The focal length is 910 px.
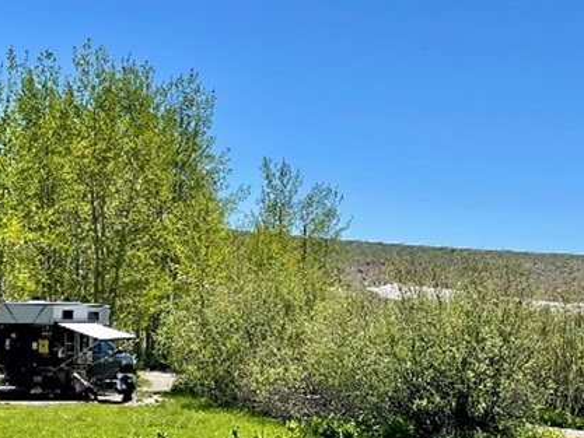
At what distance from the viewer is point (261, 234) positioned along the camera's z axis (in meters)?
39.3

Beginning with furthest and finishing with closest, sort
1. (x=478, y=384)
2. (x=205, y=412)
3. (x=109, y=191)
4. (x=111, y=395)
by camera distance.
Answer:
(x=109, y=191) → (x=111, y=395) → (x=205, y=412) → (x=478, y=384)

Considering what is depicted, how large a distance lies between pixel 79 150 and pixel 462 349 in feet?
62.5

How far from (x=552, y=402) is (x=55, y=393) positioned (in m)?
14.2

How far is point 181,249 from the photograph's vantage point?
35610 millimetres

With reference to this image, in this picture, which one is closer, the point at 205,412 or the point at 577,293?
the point at 205,412

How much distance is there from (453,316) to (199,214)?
20.3 metres

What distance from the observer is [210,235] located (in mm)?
36930

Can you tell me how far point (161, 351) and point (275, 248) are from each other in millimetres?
7037

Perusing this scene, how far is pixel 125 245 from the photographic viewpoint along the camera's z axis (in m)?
34.5

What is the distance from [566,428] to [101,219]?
18.9 m

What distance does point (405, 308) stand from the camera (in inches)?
758

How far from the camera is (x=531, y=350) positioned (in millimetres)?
18252

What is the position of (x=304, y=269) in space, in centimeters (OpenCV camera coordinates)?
(43, 173, 3111)

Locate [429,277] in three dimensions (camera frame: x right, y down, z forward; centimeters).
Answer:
(302, 130, 1994)

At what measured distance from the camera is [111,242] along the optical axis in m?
34.3

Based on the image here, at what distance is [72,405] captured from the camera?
75.2 ft

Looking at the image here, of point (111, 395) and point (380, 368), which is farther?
point (111, 395)

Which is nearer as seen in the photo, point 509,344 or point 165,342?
point 509,344

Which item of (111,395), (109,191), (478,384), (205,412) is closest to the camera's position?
(478,384)

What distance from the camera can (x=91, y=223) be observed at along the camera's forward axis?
3428 cm

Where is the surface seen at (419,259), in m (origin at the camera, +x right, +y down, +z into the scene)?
(3.00, 0.95, 21.28)

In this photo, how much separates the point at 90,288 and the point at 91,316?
24.5 ft
